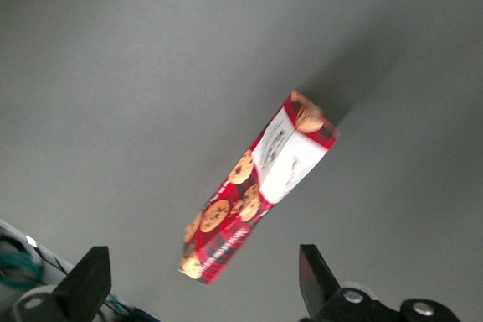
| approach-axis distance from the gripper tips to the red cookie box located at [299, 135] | 13.8 centimetres |
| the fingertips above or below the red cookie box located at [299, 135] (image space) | Below |
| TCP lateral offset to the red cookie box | Right by 7.9 centimetres |
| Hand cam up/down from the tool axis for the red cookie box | Up |
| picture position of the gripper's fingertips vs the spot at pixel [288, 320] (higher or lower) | Higher |
